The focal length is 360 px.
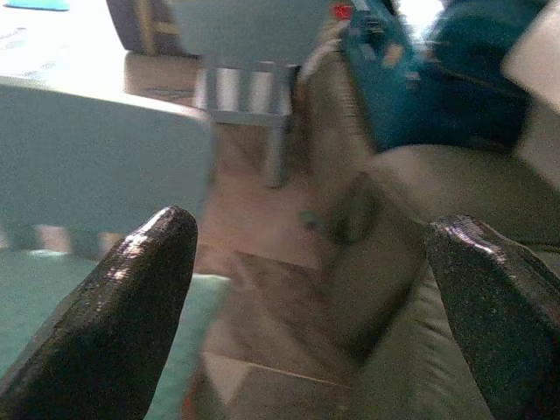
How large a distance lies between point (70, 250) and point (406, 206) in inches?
18.79

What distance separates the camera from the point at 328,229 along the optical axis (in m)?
0.79

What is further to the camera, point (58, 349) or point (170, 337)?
point (170, 337)

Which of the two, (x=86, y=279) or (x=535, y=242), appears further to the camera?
(x=535, y=242)

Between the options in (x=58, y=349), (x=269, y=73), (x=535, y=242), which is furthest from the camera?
(x=269, y=73)

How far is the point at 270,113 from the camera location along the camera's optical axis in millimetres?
1089

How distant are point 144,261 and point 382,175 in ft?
1.68

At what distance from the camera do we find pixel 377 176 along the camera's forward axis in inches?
21.73

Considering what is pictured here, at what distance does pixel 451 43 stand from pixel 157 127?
44.0 cm

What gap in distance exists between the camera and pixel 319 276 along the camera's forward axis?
3.397ft

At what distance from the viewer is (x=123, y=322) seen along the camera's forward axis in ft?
0.20

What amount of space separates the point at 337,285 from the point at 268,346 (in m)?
0.24

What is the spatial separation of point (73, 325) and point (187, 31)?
0.96 m

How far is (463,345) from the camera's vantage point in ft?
0.28

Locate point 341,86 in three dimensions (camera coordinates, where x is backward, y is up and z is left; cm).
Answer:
(-93.7, 29.9, -16.5)

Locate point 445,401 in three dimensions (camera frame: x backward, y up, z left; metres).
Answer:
(-0.314, -0.182, -0.150)

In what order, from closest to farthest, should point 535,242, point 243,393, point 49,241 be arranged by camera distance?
point 535,242 < point 49,241 < point 243,393

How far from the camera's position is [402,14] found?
68.0cm

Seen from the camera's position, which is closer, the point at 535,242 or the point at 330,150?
the point at 535,242

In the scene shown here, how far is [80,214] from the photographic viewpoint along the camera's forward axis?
1.587ft

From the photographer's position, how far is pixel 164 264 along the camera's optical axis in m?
0.08

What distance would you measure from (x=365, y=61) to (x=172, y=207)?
0.85m

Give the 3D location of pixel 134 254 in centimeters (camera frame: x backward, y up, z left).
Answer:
(-7.0, -1.1, 2.9)
